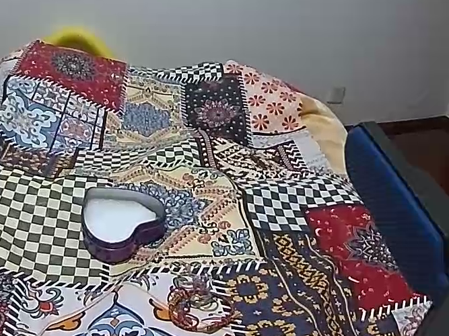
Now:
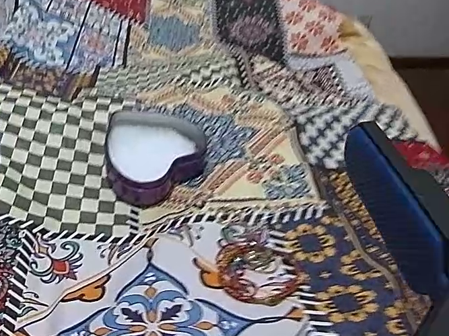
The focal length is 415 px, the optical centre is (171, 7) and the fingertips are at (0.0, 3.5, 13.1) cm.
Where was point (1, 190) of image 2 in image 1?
out of view
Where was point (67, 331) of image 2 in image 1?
out of view
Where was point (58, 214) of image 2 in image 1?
[44, 268]
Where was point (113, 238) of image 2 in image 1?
[88, 286]
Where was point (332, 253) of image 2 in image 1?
[265, 297]
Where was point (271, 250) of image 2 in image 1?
[213, 294]
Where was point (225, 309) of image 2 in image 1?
[172, 335]
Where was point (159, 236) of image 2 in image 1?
[124, 283]
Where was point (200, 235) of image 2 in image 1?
[155, 282]
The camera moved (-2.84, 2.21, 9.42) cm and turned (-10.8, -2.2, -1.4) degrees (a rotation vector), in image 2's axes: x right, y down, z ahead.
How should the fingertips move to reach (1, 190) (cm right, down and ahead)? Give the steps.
Match in image 1: out of view, so can't triangulate
Depth ≈ 30.9 cm
Right of the camera ≈ -14.6 cm
Down from the camera ≈ 15.7 cm
From the fingertips = (right, down, depth) - fingertips = (-14.6, 15.7, 30.9) - (0.0, 3.5, 13.1) = (-14.6, 12.2, 17.8) cm
Between the fingers? no
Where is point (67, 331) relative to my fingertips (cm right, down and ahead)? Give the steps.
Match in image 1: out of view, so can't triangulate
Depth ≈ 19.3 cm
Right of the camera ≈ -6.5 cm
Down from the camera ≈ 20.2 cm
From the fingertips = (right, down, depth) - fingertips = (-6.5, 20.2, 19.3) - (0.0, 3.5, 13.1) = (-6.5, 16.7, 6.2) cm
Between the fingers? no
